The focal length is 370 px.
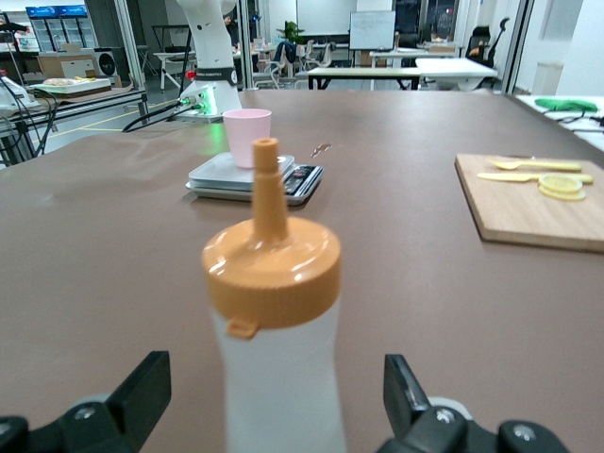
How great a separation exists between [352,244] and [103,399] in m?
0.29

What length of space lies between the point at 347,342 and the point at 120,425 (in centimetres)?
21.6

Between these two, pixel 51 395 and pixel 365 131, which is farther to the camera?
pixel 365 131

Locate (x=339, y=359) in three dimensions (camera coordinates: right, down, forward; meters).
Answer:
(0.028, 0.104, 0.289)

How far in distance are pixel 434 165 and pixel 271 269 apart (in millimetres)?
663

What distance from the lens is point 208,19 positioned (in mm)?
1018

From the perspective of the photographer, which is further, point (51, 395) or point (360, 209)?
point (360, 209)

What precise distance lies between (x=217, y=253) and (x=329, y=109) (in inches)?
48.10

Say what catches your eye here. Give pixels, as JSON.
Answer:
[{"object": "cup", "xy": [247, 137]}]

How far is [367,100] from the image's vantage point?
142.9cm

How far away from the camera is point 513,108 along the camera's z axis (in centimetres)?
125.5

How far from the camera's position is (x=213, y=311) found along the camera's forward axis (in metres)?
0.13

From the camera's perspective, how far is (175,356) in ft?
0.97

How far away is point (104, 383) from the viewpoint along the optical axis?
271mm

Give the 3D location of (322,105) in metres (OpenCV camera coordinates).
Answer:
(0.066, -0.456, 1.353)

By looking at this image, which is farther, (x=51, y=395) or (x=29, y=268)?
(x=29, y=268)

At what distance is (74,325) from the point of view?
0.33 metres

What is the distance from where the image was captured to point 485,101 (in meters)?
1.39
